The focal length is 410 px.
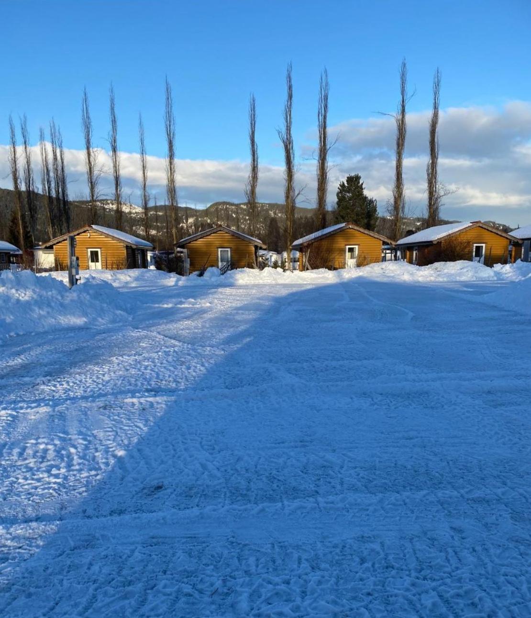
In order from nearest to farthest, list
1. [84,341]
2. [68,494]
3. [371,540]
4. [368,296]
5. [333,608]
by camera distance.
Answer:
[333,608]
[371,540]
[68,494]
[84,341]
[368,296]

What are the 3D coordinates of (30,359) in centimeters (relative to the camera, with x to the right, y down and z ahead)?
(-351, 76, 611)

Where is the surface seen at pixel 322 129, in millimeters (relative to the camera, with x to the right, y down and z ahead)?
(4772, -15142, 34375)

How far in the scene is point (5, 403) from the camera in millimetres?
4293

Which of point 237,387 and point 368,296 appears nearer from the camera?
point 237,387

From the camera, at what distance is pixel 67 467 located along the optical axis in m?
3.01

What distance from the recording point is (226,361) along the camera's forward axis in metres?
5.94

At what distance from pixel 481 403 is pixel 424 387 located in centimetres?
65

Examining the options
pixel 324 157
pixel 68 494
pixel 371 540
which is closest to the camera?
pixel 371 540

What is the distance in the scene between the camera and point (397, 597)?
1888 mm

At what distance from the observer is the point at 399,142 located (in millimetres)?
36719

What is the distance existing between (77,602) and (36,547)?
52 cm

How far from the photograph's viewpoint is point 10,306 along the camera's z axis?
27.3 feet

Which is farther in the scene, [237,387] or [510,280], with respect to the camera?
[510,280]

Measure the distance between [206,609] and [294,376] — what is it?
3.49 metres

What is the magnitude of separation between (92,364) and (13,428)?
7.26 ft

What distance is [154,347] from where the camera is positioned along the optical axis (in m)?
6.85

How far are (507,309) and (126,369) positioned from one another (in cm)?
1008

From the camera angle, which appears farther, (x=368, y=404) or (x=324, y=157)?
(x=324, y=157)

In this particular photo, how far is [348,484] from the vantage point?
280cm

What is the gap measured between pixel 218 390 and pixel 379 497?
94.7 inches

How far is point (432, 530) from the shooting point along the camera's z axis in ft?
7.63

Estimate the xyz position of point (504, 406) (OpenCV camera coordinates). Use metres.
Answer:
(2.44, 1.00, 4.16)
